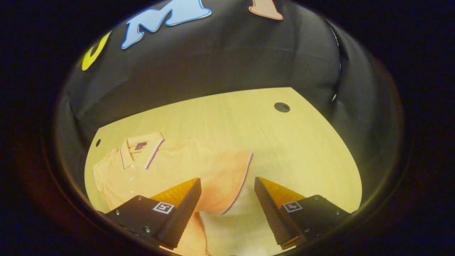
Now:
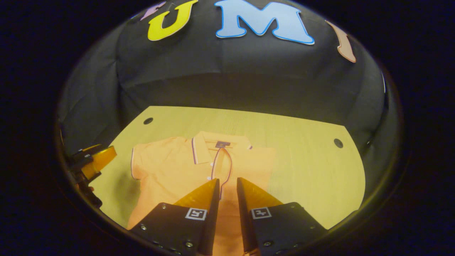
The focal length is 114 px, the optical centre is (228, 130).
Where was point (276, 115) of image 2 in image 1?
[196, 98]
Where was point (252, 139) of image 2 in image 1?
[165, 132]
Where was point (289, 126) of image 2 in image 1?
[208, 106]
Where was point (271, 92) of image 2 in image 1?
[180, 77]
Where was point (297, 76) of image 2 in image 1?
[201, 52]
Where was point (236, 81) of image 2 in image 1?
[145, 81]
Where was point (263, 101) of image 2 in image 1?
[177, 89]
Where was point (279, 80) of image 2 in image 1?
[182, 62]
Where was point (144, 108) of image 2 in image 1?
[95, 132]
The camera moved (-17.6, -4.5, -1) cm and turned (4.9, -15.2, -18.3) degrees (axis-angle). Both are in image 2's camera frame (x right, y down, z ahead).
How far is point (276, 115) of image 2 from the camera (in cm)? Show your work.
Same point in image 1: (196, 98)
Lens distortion: too large to triangulate
Depth ≈ 46.2 cm
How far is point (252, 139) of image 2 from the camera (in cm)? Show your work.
Same point in image 1: (165, 132)
Lens distortion: too large to triangulate
Depth ≈ 35.6 cm
